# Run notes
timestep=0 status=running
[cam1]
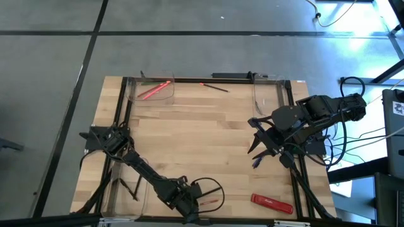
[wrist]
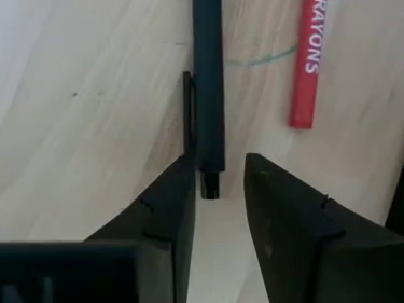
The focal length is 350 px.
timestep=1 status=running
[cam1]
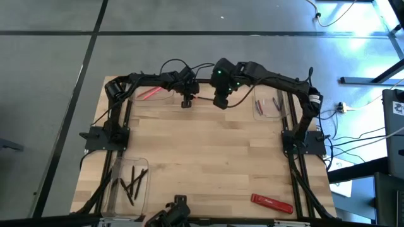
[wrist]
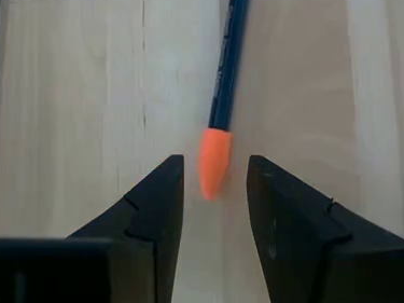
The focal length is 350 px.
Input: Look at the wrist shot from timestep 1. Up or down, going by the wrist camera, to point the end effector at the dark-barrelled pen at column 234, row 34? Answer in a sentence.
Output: Go up.
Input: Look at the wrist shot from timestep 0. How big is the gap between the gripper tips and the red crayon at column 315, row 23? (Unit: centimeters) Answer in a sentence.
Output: The fingertips are 6.3 centimetres from the red crayon at column 315, row 23.
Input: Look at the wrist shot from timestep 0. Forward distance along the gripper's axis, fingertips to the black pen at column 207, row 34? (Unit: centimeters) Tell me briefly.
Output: 2.1 centimetres from the fingertips.
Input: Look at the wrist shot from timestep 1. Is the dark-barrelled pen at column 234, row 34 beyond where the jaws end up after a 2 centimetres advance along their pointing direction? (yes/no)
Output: Yes.
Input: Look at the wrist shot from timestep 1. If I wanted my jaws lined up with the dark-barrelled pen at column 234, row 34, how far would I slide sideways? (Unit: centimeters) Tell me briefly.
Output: Roughly 0.9 centimetres right.
